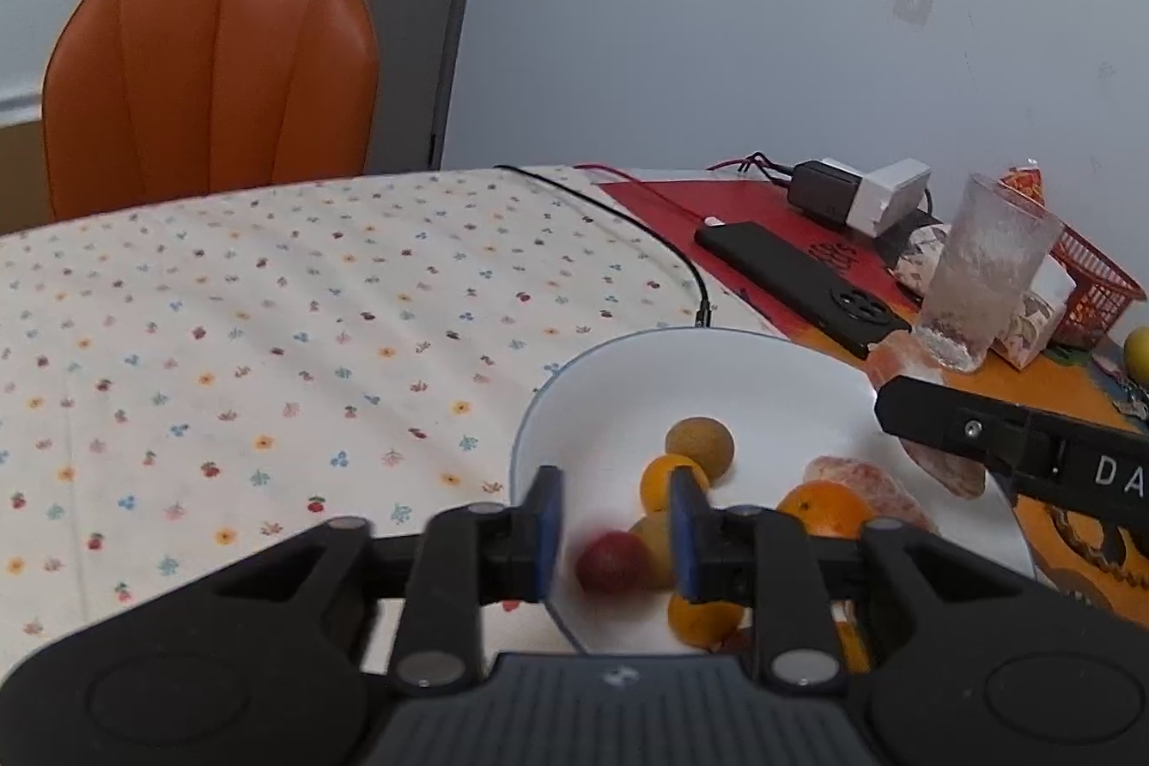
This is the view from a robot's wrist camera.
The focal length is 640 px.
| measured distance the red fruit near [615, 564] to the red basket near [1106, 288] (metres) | 0.520 |
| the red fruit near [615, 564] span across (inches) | 0.9 |
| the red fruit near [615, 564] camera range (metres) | 0.187 |
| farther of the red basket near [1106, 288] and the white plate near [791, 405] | red basket |
